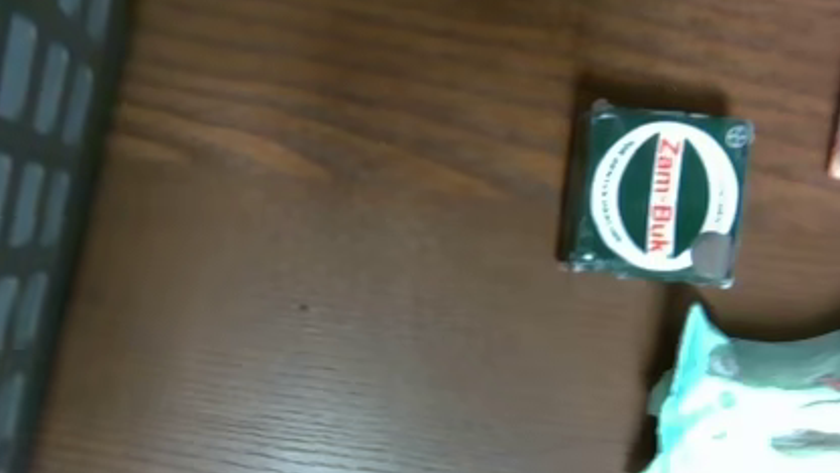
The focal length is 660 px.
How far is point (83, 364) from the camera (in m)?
0.28
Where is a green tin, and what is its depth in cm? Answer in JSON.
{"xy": [659, 160], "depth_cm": 24.4}
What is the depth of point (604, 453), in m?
0.28
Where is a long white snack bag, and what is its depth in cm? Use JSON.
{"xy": [826, 409], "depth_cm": 23.9}
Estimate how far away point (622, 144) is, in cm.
24.3
